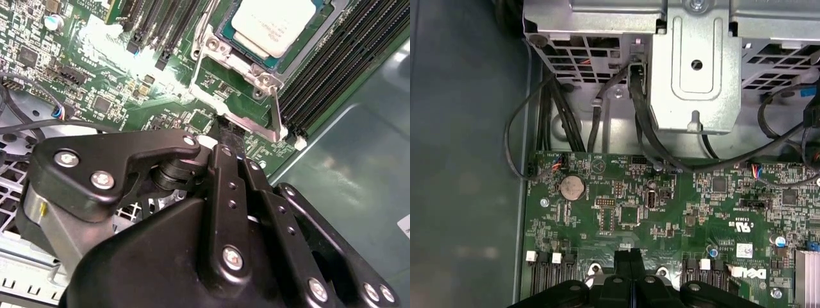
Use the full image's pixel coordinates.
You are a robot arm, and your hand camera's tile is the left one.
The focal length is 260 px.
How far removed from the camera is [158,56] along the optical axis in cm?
17.9

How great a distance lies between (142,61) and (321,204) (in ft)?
0.54

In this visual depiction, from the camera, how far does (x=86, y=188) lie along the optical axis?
0.07 m

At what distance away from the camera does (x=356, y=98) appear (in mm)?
195

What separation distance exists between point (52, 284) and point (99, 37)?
19.2cm

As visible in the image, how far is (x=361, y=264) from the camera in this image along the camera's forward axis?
8.8cm

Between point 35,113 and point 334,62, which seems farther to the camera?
point 35,113

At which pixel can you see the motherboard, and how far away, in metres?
(115, 70), 0.187 metres

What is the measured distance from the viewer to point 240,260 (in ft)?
0.21

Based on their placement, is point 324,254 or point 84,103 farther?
point 84,103

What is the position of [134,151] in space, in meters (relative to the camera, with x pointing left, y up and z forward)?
(0.024, 0.000, 0.090)

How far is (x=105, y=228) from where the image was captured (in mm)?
71

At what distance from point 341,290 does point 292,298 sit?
1.15 inches

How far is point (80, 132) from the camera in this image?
232mm

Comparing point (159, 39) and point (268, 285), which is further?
point (159, 39)

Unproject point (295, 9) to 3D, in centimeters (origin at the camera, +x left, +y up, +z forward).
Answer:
(-5.8, 9.0, 15.8)

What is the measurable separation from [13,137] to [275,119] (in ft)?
0.77

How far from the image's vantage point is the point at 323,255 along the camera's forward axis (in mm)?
97
